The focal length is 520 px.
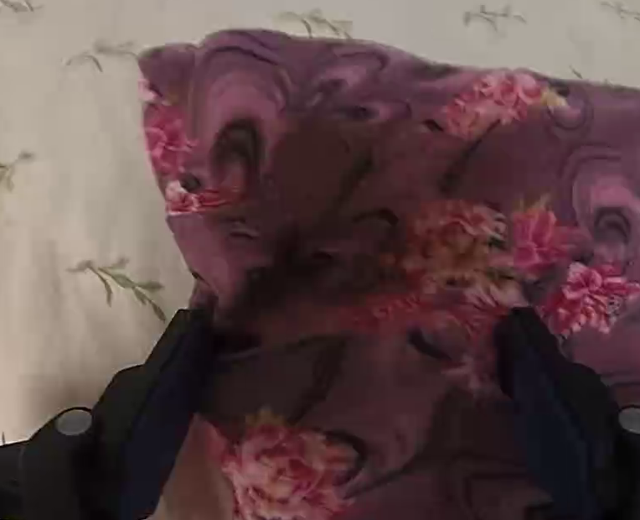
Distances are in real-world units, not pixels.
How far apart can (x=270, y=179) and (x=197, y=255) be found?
2.1 centimetres

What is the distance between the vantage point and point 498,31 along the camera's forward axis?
0.195 metres

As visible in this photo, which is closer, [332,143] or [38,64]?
[332,143]

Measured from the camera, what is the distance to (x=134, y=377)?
88 mm

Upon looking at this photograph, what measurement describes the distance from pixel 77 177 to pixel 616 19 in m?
0.254

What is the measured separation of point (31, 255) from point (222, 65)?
0.070 m

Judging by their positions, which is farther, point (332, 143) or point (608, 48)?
point (608, 48)

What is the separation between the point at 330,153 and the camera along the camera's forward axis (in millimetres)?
98

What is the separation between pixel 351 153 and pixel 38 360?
0.088 meters

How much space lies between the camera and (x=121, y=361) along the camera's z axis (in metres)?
0.112

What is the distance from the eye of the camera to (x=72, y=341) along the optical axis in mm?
112

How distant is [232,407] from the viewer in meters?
0.098

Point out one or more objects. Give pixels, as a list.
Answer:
- purple flowered cloth [464, 308]

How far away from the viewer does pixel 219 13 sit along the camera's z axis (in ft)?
0.527

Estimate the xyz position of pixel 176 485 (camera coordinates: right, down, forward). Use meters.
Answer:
(-0.032, 0.051, 0.104)

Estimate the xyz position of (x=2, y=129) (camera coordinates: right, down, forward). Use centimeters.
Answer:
(-9.5, -3.5, 12.9)

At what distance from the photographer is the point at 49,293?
11.5 centimetres

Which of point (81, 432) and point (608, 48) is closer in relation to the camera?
point (81, 432)
